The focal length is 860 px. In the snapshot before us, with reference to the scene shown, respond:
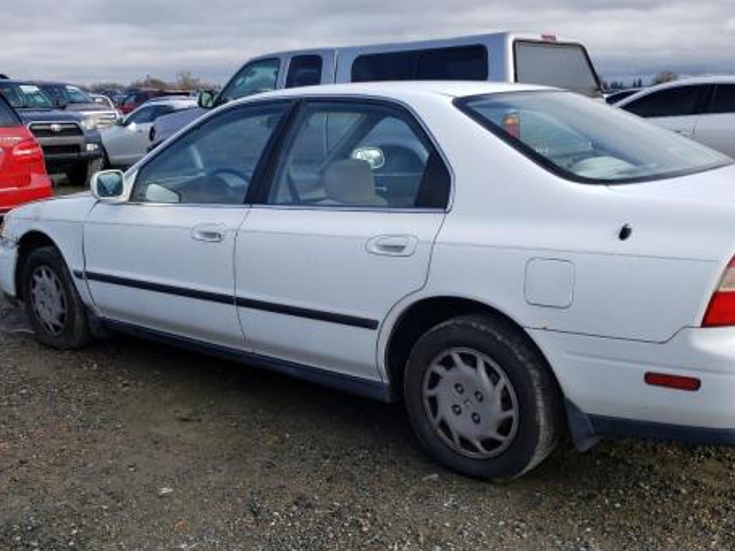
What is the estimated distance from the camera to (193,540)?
3090 millimetres

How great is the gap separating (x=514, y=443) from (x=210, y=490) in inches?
47.9

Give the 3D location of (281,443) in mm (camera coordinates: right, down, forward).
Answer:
(-378, 746, 3855)

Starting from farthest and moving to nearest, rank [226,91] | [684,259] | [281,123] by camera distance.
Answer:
[226,91], [281,123], [684,259]

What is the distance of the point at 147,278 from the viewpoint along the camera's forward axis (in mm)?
4424

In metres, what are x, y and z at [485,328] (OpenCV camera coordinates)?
(0.43, 0.19, 3.11)

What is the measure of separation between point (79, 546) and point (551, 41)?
7094 millimetres

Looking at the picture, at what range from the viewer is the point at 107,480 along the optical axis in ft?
11.8

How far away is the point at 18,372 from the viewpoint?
4966 mm

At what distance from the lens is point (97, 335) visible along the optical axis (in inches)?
200

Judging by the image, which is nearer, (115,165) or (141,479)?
(141,479)

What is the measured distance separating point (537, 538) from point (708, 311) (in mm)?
993

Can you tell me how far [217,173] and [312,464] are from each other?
1.52 metres

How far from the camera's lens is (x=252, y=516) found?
3223mm

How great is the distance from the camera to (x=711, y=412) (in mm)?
2695

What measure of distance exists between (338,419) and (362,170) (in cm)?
123

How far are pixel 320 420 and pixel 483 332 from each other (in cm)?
127

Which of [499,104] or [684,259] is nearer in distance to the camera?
[684,259]

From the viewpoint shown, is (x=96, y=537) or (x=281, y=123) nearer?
(x=96, y=537)

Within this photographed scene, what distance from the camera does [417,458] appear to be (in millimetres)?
3643

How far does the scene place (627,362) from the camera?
9.18 ft

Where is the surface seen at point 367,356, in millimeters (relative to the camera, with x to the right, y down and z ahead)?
(1, 329, 3519)

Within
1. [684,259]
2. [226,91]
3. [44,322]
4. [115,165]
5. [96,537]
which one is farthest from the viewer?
[115,165]
